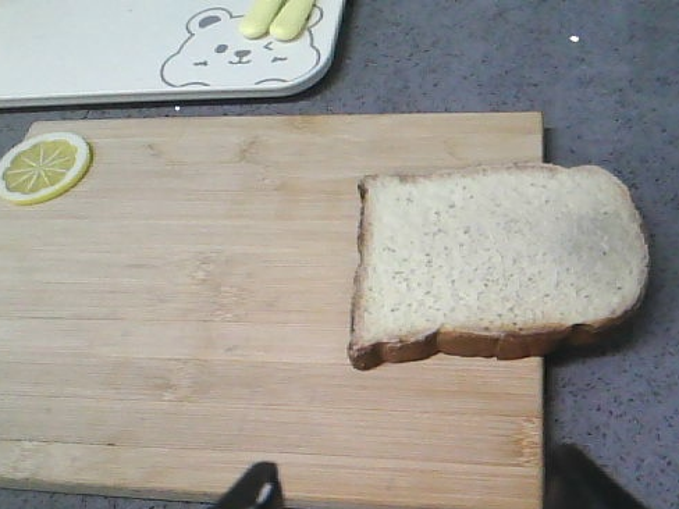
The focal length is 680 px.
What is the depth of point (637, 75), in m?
0.43
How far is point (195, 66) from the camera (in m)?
0.49
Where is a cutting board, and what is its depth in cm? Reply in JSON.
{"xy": [157, 312], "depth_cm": 35.0}
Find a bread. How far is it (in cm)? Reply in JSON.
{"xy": [514, 260], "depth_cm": 32.1}
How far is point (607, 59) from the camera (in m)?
0.45
